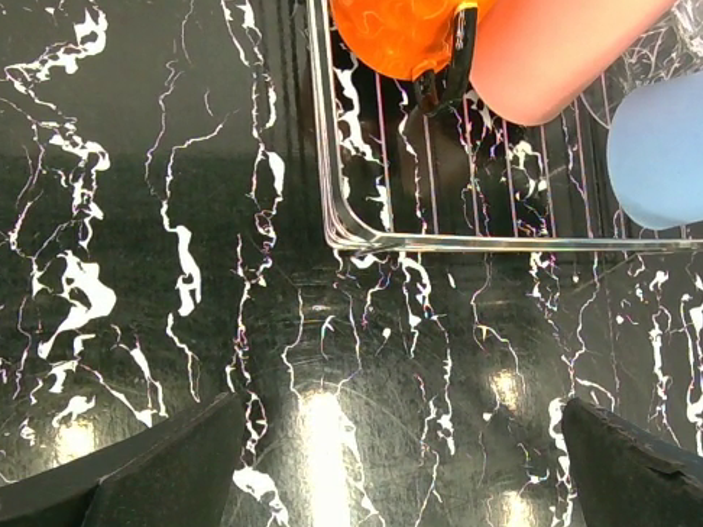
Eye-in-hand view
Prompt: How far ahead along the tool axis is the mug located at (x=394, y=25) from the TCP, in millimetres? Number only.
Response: 253

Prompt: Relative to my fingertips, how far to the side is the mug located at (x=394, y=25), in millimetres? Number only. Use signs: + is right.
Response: -9

